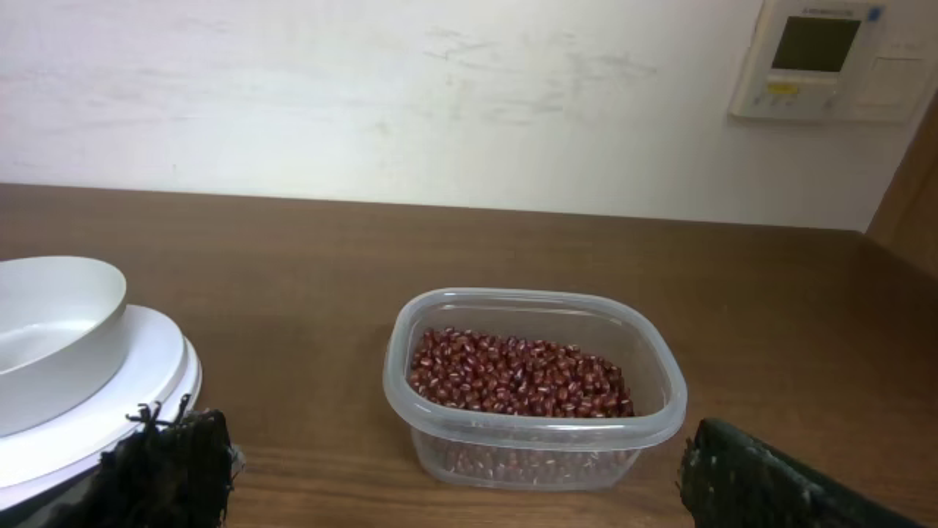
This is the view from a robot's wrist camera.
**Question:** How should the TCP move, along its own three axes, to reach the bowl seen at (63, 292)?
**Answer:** It's 0.256 metres to the left, 0.070 metres down and 0.191 metres forward in the gripper's frame.

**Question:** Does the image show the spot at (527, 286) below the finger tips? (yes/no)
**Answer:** No.

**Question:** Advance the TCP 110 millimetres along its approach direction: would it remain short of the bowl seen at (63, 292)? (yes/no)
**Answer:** Yes

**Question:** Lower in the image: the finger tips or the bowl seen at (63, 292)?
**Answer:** In the image, the finger tips appear lower than the bowl seen at (63, 292).

